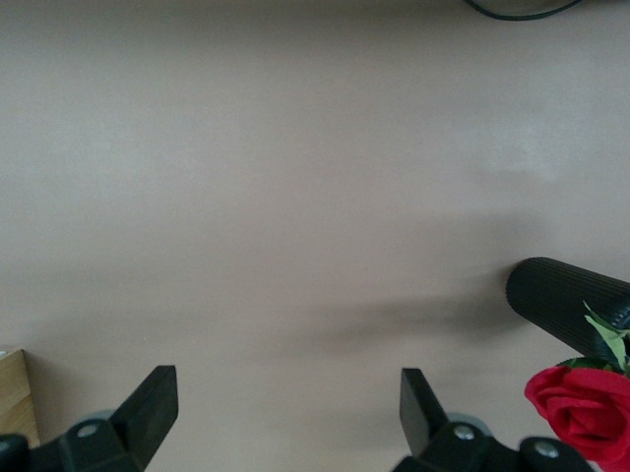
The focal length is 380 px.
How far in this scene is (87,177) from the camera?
1.827ft

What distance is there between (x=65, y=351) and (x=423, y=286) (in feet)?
1.86

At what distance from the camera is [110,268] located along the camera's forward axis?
0.57 m

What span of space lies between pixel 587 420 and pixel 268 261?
0.42 m

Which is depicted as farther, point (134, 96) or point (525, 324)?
point (525, 324)

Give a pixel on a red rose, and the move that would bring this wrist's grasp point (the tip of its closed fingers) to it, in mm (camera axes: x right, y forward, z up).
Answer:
(581, 399), offset (169, 63, -38)

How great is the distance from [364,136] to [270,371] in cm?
38.6

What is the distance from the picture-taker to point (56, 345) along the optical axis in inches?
23.25

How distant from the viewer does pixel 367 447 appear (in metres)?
0.61

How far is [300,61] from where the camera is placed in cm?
53.5

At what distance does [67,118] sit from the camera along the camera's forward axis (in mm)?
546

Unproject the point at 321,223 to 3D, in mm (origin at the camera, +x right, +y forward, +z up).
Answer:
(6, 565, 21)

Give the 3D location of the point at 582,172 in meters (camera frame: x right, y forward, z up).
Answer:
(0.388, 0.554, 0.096)

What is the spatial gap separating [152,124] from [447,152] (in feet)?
1.41

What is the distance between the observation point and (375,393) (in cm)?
59.9

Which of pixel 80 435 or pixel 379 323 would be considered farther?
pixel 379 323

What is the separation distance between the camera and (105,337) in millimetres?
589

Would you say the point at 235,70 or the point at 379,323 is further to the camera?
the point at 379,323
